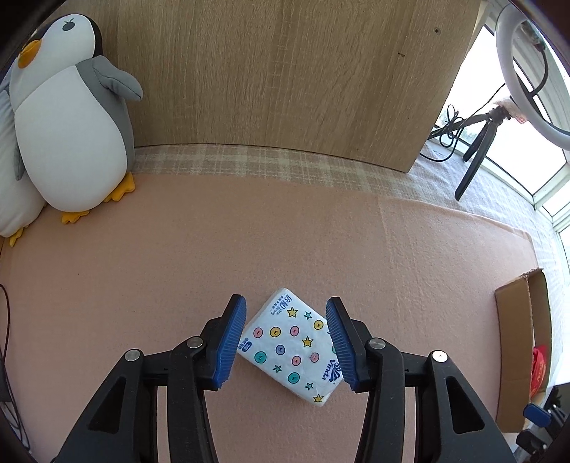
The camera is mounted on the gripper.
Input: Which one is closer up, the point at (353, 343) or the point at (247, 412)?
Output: Going with the point at (353, 343).
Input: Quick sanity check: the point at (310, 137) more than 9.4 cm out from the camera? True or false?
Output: True
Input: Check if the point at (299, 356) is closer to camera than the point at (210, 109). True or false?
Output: True
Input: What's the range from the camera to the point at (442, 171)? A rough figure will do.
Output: Roughly 30 cm from the viewpoint.
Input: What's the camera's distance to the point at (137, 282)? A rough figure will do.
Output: 15 cm.
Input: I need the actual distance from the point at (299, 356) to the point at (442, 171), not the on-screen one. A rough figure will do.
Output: About 38 cm, straight-line.
